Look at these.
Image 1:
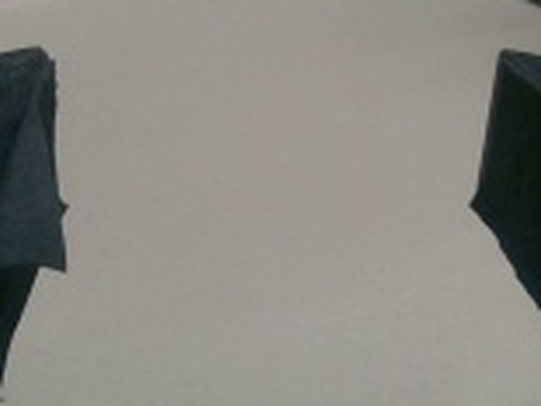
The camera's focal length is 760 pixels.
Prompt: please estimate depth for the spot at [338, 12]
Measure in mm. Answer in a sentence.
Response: The distance from the camera to the spot at [338, 12] is 334 millimeters.

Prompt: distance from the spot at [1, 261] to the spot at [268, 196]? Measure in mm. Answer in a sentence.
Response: The real-world distance between the spot at [1, 261] and the spot at [268, 196] is approximately 162 millimeters.

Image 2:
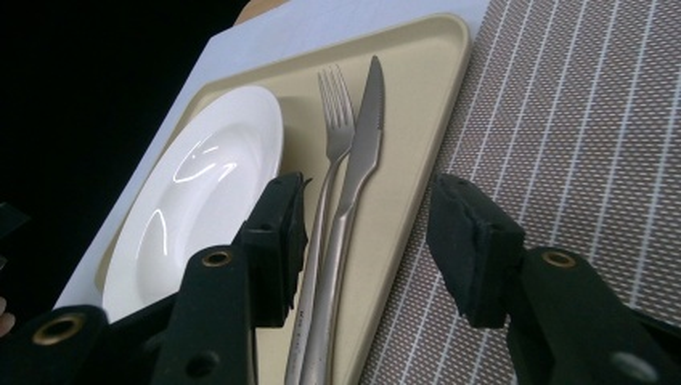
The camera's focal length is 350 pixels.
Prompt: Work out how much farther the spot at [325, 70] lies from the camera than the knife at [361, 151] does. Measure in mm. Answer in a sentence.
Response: Seen from the camera, the spot at [325, 70] lies further off than the knife at [361, 151] by about 73 millimeters.

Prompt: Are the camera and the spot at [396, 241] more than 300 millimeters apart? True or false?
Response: false

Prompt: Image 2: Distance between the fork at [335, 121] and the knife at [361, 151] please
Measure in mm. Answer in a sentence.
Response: The distance of the fork at [335, 121] from the knife at [361, 151] is about 44 millimeters.

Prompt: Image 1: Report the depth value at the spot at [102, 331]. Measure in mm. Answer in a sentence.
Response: The spot at [102, 331] appears at a camera distance of 203 millimeters.

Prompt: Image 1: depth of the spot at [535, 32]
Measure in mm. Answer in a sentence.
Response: Relative to the camera, the spot at [535, 32] sits at a depth of 340 millimeters.

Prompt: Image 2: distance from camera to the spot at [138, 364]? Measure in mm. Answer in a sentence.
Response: The distance from the camera to the spot at [138, 364] comes out to 61 millimeters.

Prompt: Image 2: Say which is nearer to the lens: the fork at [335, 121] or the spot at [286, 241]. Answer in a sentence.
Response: For the fork at [335, 121] versus the spot at [286, 241], closer to the camera is the spot at [286, 241].

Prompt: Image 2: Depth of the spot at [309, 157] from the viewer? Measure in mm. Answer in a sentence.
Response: The range from the camera to the spot at [309, 157] is 244 millimeters.

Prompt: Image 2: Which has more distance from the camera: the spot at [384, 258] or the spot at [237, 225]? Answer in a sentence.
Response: Of the spot at [237, 225] and the spot at [384, 258], the one with the larger depth is the spot at [237, 225].

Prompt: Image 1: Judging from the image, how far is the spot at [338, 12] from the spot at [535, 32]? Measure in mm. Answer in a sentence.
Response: The actual distance between the spot at [338, 12] and the spot at [535, 32] is close to 90 millimeters.

